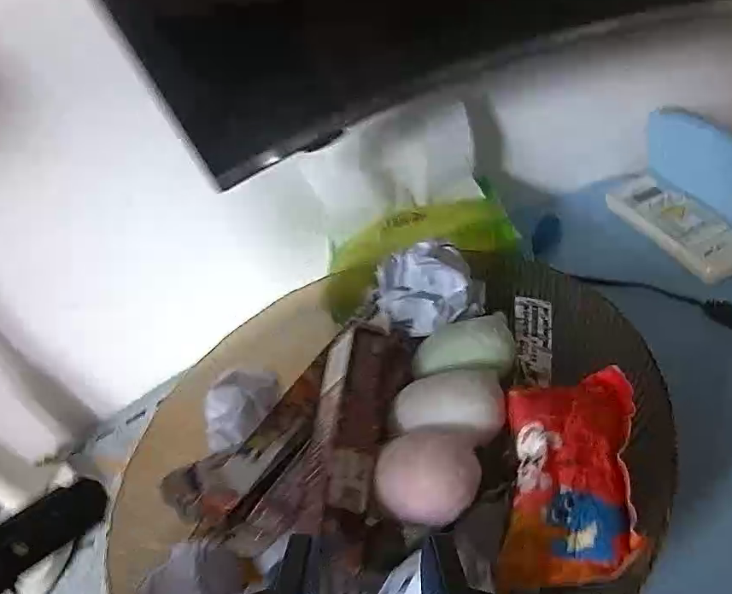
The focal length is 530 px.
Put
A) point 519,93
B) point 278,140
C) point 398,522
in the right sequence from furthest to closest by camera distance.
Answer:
point 519,93 > point 278,140 > point 398,522

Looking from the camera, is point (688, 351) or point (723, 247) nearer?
point (688, 351)

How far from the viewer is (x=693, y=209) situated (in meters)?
0.322

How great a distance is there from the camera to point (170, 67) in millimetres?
213

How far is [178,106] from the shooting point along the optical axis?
223 millimetres

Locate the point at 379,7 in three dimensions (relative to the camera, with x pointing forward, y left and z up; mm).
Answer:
(216, -6, 135)

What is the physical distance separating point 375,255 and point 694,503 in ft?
0.735

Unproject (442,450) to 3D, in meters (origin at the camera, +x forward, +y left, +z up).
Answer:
(0.179, -0.027, -0.054)

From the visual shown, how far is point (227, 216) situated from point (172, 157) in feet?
0.194

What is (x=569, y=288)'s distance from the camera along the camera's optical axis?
23.2 centimetres

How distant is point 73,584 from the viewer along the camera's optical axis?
0.307m

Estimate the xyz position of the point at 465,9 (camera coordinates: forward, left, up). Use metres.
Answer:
(0.221, -0.046, 0.139)

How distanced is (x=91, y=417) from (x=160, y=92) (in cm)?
32.8

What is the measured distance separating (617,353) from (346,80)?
0.551ft

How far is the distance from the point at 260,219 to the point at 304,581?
1.017 ft

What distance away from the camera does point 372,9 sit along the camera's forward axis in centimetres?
21.6

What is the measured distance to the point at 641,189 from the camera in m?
0.365

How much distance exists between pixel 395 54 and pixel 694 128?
217mm

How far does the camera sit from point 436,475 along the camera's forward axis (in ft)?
0.566

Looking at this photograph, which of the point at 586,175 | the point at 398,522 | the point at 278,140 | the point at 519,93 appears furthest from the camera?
the point at 586,175

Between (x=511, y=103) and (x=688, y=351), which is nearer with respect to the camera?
(x=688, y=351)

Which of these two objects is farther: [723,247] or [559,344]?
[723,247]

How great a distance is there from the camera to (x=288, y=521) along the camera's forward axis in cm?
18.3
